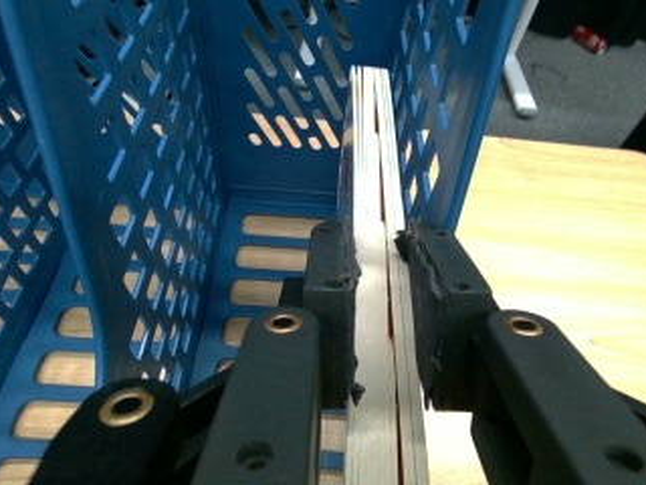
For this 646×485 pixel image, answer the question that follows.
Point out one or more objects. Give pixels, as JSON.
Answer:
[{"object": "rack", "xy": [118, 152]}]

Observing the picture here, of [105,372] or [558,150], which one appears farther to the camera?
[558,150]

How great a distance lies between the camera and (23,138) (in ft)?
0.68

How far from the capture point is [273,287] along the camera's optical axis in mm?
246

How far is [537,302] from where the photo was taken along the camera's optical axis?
255 mm

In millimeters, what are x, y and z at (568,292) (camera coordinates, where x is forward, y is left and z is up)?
(261, -150, -30)

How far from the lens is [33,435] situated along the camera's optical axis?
0.20m

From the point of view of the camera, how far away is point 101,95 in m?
0.10

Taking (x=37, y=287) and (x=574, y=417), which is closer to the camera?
(x=574, y=417)

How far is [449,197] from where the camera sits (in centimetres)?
9.8

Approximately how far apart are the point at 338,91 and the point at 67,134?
0.14 meters

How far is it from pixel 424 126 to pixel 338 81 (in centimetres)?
9.4

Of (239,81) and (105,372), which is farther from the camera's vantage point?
(239,81)

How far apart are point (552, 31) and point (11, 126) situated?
6.749 feet

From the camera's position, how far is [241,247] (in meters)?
0.26

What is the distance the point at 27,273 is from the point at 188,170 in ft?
0.34

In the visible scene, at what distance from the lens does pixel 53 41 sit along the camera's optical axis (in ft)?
0.27

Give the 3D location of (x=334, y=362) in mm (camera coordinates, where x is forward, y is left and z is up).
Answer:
(80, -2, -22)
